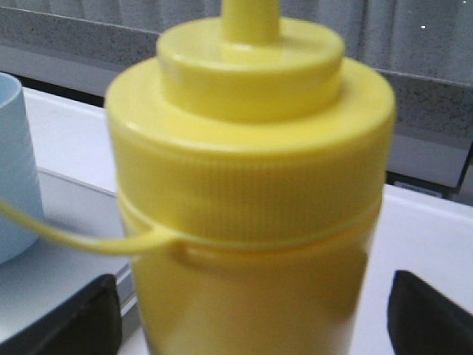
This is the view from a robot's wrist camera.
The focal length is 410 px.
what's the side-to-side gap from the fingers to the cup
I need it in millimetres.

Left: 117 mm.

what's the side-to-side gap from the fingers to the bottle at (252, 133)
I need it in millimetres.

Left: 3 mm.

Quick check: fingertips to the cup, along the approach axis, how far in millimetres?

88 mm.

